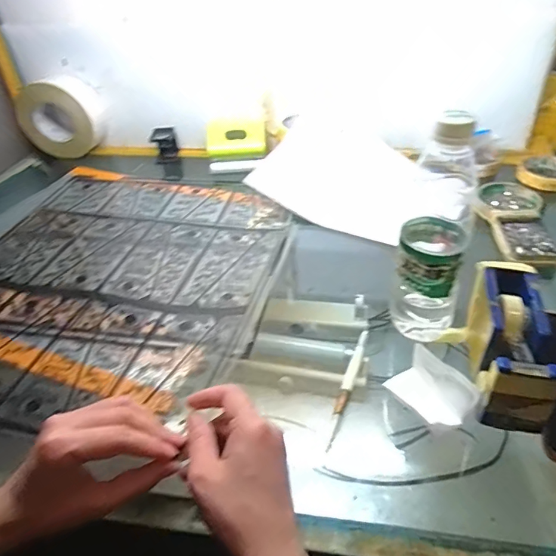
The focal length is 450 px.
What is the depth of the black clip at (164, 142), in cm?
83.9
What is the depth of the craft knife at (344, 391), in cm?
40.8
